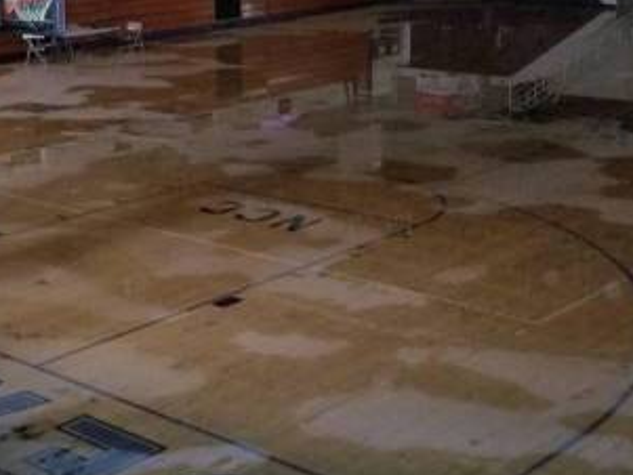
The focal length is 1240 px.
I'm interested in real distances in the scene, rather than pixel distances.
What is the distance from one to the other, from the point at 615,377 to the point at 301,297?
6.35 ft

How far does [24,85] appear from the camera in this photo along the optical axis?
15.2 m

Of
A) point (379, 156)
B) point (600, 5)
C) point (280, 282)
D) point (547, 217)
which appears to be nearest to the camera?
point (280, 282)

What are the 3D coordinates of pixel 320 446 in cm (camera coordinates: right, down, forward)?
(1, 92, 549)

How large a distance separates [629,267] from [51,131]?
647 centimetres

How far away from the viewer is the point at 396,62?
16367 mm

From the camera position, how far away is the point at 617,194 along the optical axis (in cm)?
969

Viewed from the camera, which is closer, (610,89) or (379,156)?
(379,156)

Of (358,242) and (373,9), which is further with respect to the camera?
(373,9)

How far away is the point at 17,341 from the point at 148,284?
1136 mm

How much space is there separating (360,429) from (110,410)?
1.18 meters

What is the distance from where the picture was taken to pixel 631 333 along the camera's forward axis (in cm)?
683

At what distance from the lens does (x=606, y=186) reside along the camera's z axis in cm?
995

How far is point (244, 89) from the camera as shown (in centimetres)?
1456

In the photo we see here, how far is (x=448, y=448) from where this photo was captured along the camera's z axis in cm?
549

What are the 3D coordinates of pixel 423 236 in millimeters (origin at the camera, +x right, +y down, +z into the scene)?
(727, -10, 8599)

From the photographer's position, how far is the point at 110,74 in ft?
52.0

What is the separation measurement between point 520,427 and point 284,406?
3.53ft

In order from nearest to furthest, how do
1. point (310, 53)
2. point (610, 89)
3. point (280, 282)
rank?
point (280, 282)
point (610, 89)
point (310, 53)

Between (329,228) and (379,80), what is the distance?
6394 millimetres

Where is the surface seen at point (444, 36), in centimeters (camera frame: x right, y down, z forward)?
(191, -302, 1872)

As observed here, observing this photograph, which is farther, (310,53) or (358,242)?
(310,53)

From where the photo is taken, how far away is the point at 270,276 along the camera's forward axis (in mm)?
7765
